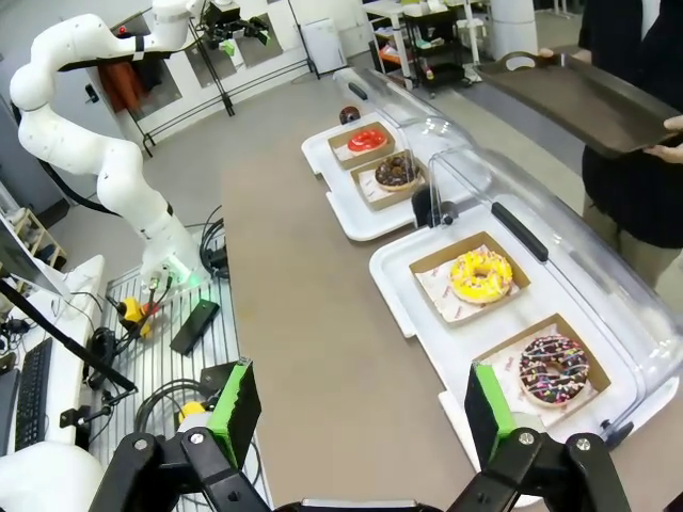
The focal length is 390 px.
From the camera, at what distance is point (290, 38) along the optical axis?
3.655 meters

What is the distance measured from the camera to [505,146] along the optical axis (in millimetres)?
2221

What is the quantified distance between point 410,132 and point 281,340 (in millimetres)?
406

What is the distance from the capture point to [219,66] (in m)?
3.611

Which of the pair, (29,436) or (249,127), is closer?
(29,436)

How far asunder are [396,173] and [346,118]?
0.296 metres

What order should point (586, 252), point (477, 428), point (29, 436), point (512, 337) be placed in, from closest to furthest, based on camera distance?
point (477, 428) → point (586, 252) → point (512, 337) → point (29, 436)

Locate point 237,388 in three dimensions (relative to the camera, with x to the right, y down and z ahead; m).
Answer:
(-0.038, 0.044, 0.130)

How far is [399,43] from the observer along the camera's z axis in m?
2.749

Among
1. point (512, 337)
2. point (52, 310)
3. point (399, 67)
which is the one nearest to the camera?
point (512, 337)

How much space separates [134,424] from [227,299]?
380 mm

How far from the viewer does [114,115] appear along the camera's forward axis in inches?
128.86

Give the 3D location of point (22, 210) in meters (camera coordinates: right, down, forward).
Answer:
(-2.779, -0.474, 2.516)

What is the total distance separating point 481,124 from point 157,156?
10.304 ft

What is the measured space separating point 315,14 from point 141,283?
3712mm

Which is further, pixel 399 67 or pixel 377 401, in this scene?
pixel 399 67

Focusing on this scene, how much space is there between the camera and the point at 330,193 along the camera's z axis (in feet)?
2.612

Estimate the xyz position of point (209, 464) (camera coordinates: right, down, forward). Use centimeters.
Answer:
(-3.5, 5.3, 9.0)

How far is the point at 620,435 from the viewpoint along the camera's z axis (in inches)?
12.48

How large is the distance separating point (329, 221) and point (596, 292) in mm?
552

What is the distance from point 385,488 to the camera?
1.377 ft

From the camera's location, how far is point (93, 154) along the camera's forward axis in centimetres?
73.8

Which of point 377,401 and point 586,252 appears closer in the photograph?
point 586,252
